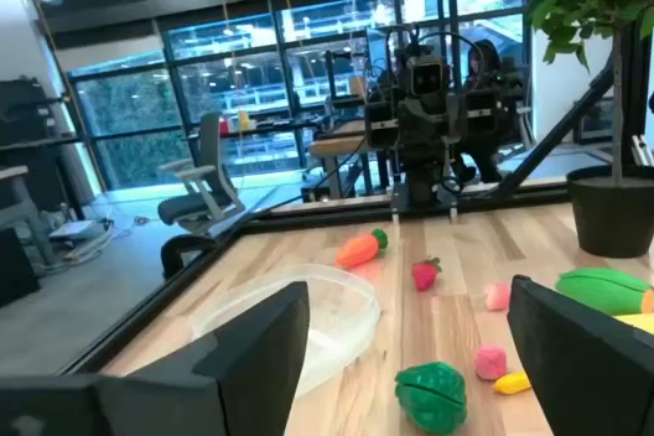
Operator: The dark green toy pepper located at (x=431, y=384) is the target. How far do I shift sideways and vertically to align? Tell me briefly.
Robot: 34mm to the right and 147mm down, roughly.
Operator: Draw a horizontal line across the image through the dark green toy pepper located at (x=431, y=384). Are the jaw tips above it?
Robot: Yes.
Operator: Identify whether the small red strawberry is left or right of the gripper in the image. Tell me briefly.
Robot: Right for the small red strawberry.
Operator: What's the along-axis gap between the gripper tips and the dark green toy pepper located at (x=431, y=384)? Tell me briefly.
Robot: Around 134mm forward.
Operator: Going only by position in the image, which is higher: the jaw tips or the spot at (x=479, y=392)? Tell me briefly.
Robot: The jaw tips are higher in the image.
